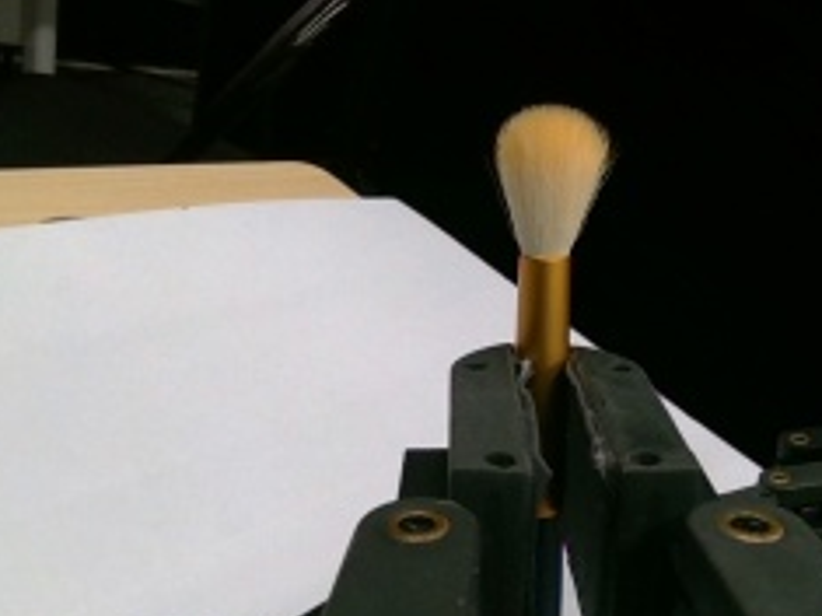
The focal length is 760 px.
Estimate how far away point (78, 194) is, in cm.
48.9
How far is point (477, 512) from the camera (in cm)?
8.2
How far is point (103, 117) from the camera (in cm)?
101.7
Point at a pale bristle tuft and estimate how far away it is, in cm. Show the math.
Pixel: (550, 152)
Edges: (554, 106), (554, 257)
Size in the image = 257 - 106 = 151 px
Real size ≈ 1.6 cm
Depth = focal length · real size / size in the image = 760 · 1.6 / 151 = 8.1 cm
